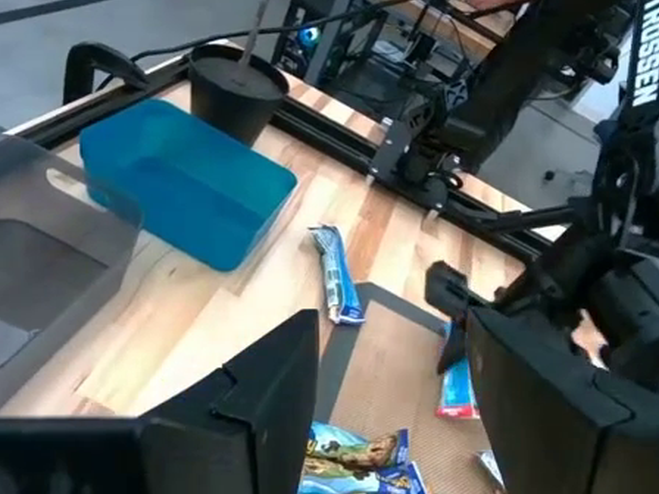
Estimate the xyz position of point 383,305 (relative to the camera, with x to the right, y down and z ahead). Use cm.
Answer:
(6.1, 6.5, 53.3)

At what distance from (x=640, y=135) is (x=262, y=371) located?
0.368 metres

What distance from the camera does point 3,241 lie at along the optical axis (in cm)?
40.8

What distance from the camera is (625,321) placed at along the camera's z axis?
0.316 meters

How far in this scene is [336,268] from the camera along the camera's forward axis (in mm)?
516

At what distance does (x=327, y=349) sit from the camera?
458 millimetres

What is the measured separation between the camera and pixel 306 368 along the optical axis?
0.088 m

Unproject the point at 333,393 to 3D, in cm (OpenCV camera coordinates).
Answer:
(0.4, 13.1, 42.6)

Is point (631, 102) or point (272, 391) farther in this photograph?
point (631, 102)

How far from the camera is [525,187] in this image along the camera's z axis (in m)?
2.869

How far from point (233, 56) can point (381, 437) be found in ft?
1.603

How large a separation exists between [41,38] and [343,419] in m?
2.358

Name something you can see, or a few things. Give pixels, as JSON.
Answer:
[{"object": "blue bin", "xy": [183, 193]}]

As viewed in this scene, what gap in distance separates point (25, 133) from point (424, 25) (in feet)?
5.181

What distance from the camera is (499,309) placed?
42.4 cm

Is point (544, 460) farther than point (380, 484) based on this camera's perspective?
No

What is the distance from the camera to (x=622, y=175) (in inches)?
13.38

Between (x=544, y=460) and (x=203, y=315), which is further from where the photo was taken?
(x=203, y=315)
